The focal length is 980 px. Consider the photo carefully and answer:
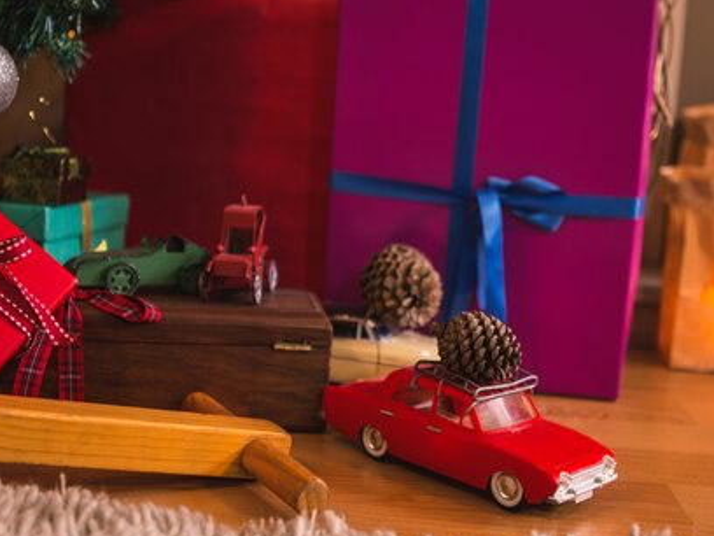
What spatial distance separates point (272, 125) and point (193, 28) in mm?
175

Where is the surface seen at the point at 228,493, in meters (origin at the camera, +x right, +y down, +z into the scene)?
(-0.11, 0.20, 0.89)

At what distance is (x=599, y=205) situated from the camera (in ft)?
3.93

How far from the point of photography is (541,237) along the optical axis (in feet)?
4.00

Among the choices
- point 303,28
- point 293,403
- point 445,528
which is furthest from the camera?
point 303,28

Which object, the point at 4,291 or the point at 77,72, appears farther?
the point at 77,72

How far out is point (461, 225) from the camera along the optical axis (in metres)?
1.24

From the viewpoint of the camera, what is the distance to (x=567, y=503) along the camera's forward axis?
0.90 meters

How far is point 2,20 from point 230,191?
0.37 m

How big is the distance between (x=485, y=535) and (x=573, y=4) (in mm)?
669

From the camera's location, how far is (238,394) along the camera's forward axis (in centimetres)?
104

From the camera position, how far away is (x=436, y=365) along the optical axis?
964mm

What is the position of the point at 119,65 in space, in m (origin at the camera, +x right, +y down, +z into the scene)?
(-0.34, -0.29, 1.40)

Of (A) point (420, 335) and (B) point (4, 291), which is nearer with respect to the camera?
(B) point (4, 291)

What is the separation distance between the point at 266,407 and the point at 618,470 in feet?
1.22

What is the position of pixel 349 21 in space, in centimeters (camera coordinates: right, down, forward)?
(-1, -31, 123)

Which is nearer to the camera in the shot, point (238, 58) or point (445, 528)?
point (445, 528)

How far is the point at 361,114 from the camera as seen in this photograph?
4.09 feet

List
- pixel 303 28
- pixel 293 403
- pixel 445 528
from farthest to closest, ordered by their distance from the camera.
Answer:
pixel 303 28, pixel 293 403, pixel 445 528

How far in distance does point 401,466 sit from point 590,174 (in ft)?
1.50

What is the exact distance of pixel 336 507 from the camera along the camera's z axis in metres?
0.87

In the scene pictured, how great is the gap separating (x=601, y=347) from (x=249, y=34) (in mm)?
642

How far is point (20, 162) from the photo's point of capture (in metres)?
1.18
